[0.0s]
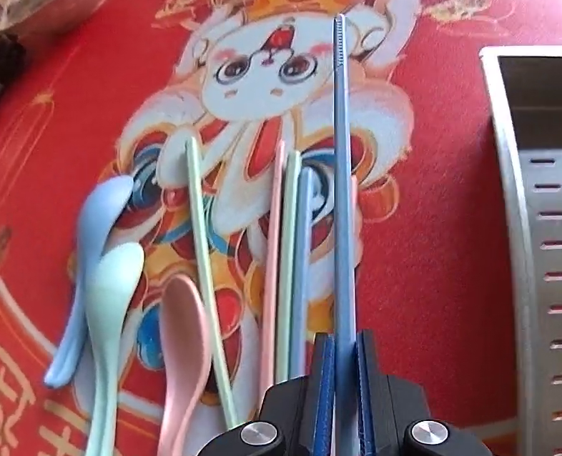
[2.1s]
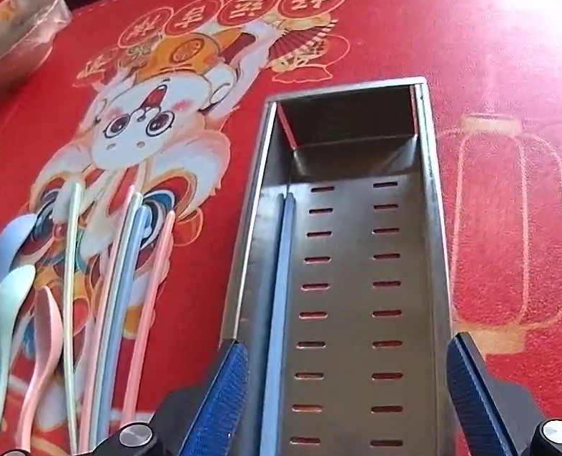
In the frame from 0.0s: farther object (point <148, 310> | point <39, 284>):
Point <39, 284>.
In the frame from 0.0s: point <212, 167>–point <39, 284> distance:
15.2 cm.
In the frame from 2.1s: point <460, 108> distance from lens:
26.7 cm.
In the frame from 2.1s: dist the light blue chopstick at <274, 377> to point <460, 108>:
20.3 cm.
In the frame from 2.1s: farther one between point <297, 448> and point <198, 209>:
Point <198, 209>.
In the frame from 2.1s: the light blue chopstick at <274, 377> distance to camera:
20.5 cm.
